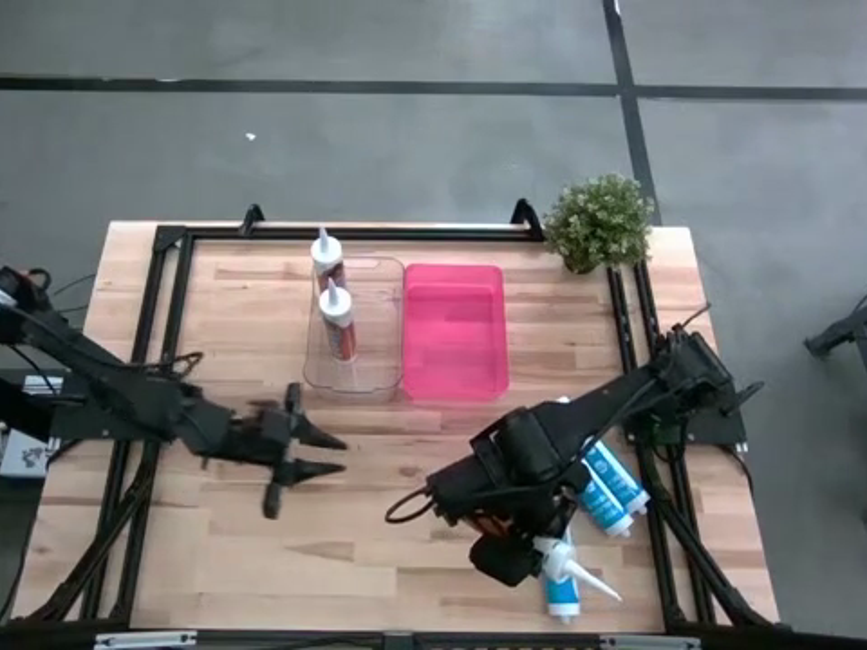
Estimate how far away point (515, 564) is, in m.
0.642
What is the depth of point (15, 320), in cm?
72.2
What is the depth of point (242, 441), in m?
0.746
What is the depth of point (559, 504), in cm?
68.3
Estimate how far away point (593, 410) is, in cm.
59.1
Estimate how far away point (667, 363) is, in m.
0.614
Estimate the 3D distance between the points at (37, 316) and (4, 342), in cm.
6.0
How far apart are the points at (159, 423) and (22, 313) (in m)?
0.220
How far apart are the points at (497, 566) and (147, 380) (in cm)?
49.0
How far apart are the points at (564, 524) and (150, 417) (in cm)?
54.3
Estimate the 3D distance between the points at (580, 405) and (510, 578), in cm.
21.1
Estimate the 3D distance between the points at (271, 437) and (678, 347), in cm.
47.7
